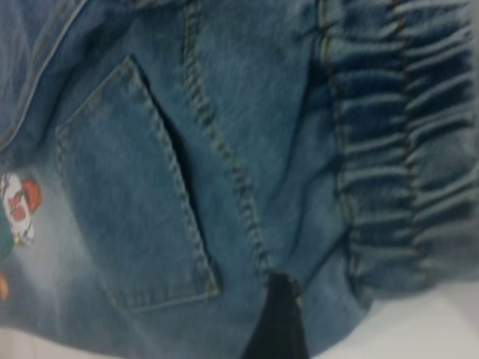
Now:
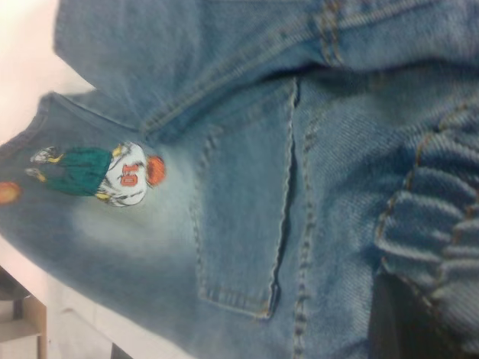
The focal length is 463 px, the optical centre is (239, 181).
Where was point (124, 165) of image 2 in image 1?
[9, 199]
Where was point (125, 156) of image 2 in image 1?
[6, 190]
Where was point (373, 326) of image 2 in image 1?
on the gripper
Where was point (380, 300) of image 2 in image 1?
on the gripper
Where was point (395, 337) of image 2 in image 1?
on the gripper
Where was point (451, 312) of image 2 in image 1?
on the gripper
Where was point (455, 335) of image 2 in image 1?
on the gripper
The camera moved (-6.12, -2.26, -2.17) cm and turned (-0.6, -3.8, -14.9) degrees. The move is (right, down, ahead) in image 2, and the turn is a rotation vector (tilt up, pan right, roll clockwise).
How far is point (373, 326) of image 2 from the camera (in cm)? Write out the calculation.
In image 1: it moves with the camera, so can't triangulate
Estimated depth ≈ 12.3 cm
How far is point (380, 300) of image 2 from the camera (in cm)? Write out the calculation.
In image 1: it moves with the camera, so can't triangulate
Estimated depth ≈ 11.4 cm
